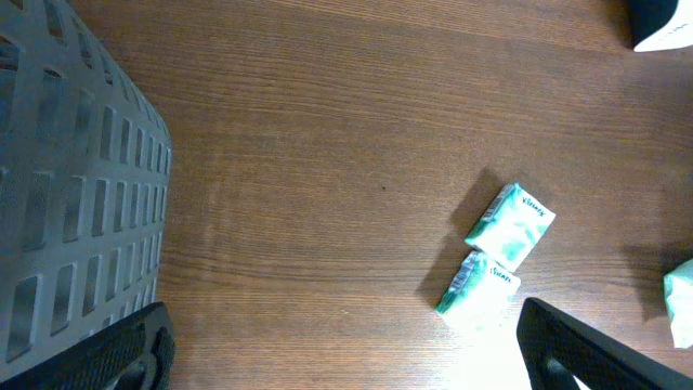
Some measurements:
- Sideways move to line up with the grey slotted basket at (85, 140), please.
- left: 4.4 in
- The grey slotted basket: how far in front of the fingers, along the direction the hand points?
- 2.8 in
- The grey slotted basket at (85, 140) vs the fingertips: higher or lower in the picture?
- higher
